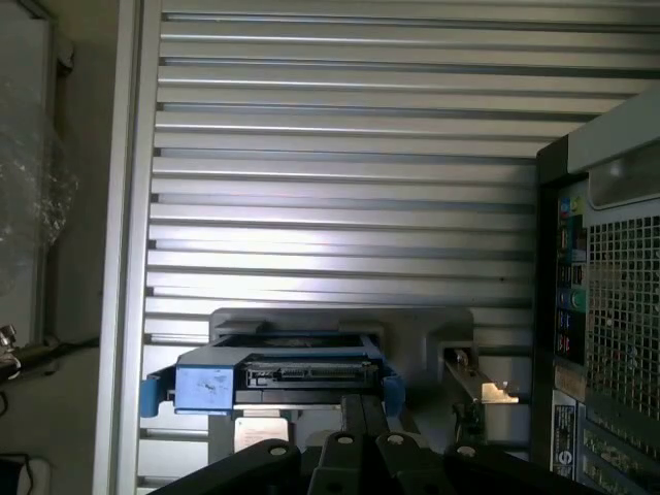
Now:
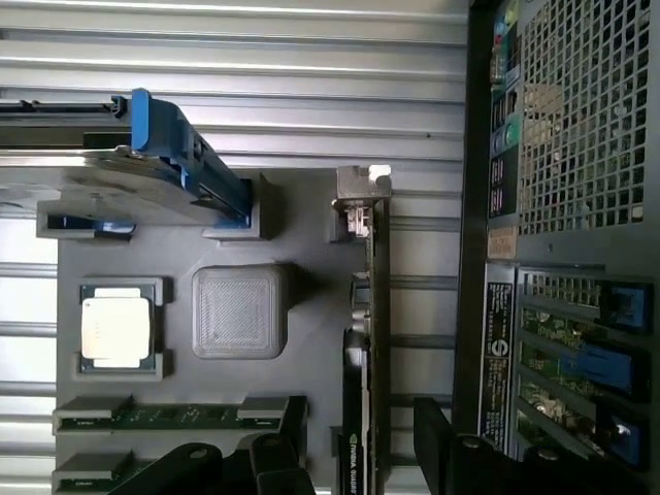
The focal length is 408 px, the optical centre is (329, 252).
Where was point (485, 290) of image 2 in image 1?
[552, 411]
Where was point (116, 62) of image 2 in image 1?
[249, 219]
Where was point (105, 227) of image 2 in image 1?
hidden
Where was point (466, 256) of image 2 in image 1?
[536, 383]
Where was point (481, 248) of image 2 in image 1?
[549, 377]
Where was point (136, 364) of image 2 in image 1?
hidden
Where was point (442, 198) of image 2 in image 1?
[515, 329]
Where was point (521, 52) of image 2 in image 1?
[586, 242]
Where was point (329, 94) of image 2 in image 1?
[422, 246]
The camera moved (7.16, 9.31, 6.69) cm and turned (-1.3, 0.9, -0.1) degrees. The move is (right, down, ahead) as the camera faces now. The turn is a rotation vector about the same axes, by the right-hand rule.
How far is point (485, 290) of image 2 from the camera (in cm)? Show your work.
Match in image 1: (552, 411)
Lens distortion: small
With the camera's turn undone = (552, 411) rotated by (1.3, -0.9, 0.1) degrees = (542, 400)
Shift in y = 400 - 290 = 110 px
Pixels from centre = 400 - 252 = 148 px
Depth = (focal length * move down - pixels from centre * move ahead) / shift = (408 * 9.31 - 148 * 6.69) / 110 = (3798.48 - 990.12) / 110 = 2808.36 / 110 = 25.5 cm
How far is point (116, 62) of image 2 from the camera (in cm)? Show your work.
Match in image 1: (249, 219)
Lens distortion: small
With the camera's turn undone = (249, 219) rotated by (1.3, -0.9, 0.1) degrees = (242, 209)
Shift in y = 209 - 62 = 147 px
Pixels from centre = 209 - 252 = -43 px
Depth = (focal length * move down - pixels from centre * move ahead) / shift = (408 * 9.31 - (-43) * 6.69) / 147 = (3798.48 - (-287.67)) / 147 = 4086.15 / 147 = 27.8 cm
